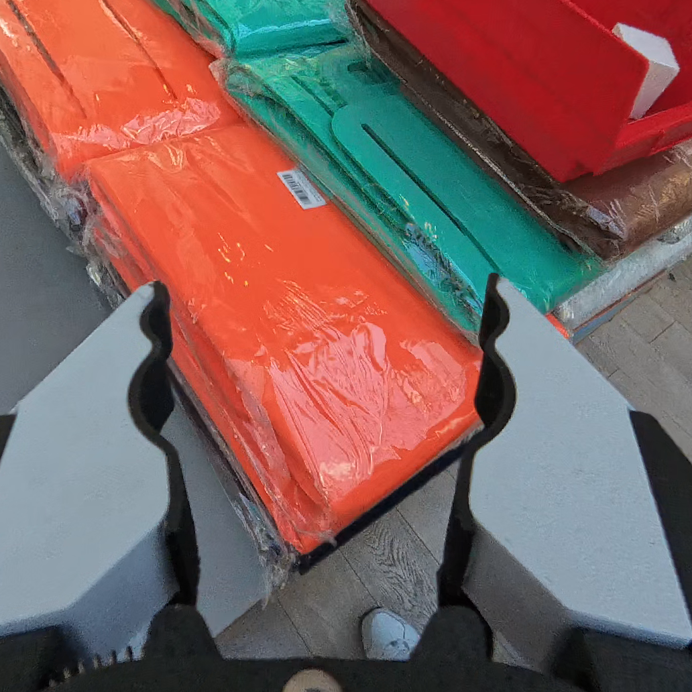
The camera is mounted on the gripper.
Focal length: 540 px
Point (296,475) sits 14.0 inches from the camera.
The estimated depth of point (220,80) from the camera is 19.6 inches.
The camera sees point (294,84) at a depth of 18.9 inches.
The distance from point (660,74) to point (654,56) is 0.6 inches.
